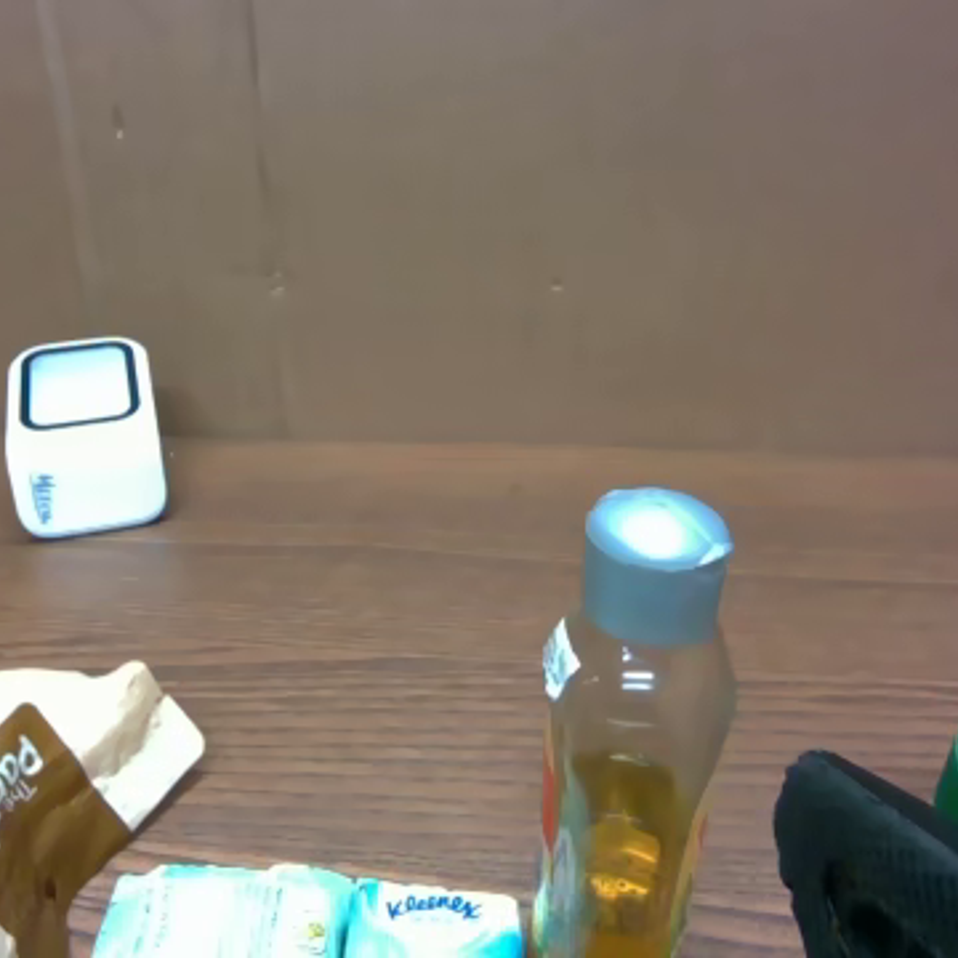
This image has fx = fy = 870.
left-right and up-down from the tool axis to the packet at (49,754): Left: 11.1 cm / down: 14.1 cm
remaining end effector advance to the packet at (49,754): 15.9 cm
